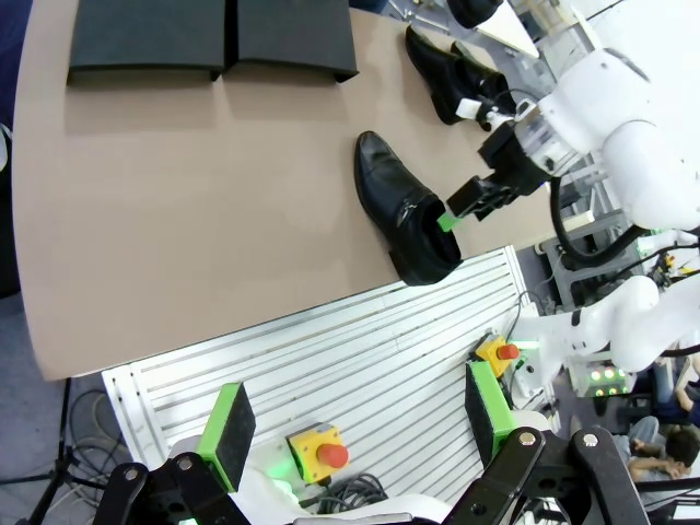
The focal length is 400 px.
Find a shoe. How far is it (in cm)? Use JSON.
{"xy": [399, 205], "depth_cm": 59.2}
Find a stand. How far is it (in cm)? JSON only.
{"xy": [59, 476], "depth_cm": 60.8}
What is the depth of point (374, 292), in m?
0.78
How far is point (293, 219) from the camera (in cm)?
55.4
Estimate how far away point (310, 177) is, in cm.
58.6
